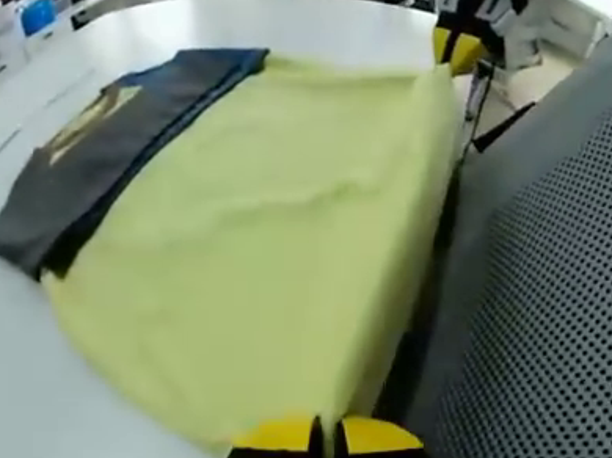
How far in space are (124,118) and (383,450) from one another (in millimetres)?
358

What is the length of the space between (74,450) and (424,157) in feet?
0.93

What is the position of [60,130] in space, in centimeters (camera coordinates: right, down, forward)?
(-29.9, -13.2, 31.4)

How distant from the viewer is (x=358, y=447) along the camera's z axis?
79 mm

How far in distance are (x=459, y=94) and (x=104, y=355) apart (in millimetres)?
386

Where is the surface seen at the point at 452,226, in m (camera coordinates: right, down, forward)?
(0.096, -0.004, 0.205)

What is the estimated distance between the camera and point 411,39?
424 mm

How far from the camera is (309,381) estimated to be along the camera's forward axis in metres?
0.13

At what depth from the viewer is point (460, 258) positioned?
0.593ft

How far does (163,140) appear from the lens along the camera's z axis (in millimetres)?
272

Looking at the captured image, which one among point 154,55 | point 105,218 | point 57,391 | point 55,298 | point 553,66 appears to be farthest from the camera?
point 553,66

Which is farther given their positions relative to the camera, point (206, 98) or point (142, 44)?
point (142, 44)

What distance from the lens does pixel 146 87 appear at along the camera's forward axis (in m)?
0.34

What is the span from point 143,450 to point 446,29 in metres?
0.40

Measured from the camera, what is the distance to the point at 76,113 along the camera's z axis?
1.125ft

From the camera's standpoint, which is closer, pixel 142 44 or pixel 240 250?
pixel 240 250

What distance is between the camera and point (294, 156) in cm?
24.3

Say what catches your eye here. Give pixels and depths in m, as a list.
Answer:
- yellow garment (278, 234): 0.194 m
